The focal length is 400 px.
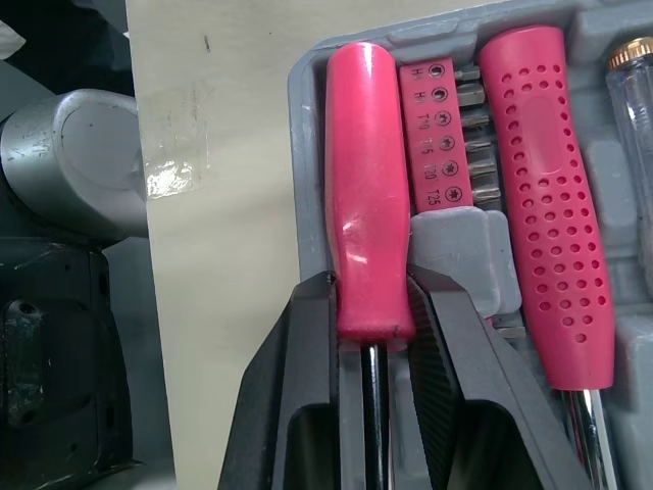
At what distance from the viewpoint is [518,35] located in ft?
0.376

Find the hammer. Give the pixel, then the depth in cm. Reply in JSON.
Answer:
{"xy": [536, 184], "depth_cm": 10.9}

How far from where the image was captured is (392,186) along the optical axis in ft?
0.313

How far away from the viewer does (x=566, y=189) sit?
0.352 feet

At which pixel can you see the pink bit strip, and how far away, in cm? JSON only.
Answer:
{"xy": [444, 133], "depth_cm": 11.8}

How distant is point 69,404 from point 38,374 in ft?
0.096

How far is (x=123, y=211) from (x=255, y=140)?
0.459 feet

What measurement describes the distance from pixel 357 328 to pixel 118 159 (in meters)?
0.219

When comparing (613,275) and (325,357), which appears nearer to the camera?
(325,357)

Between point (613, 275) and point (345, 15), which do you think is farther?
point (345, 15)

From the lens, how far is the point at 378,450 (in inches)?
3.19

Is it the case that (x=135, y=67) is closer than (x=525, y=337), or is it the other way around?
(x=525, y=337)

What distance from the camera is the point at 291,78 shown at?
0.408 feet

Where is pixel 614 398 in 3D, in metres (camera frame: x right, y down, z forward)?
(0.075, 0.041, 0.105)

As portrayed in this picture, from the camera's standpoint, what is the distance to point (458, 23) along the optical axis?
0.383 ft

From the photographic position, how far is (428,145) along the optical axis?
11.8 cm

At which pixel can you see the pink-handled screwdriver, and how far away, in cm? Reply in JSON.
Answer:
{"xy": [369, 204], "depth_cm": 9.3}

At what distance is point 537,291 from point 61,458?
0.234m

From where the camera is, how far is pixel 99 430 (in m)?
0.225

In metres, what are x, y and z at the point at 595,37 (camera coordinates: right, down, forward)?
(0.076, -0.059, 0.114)
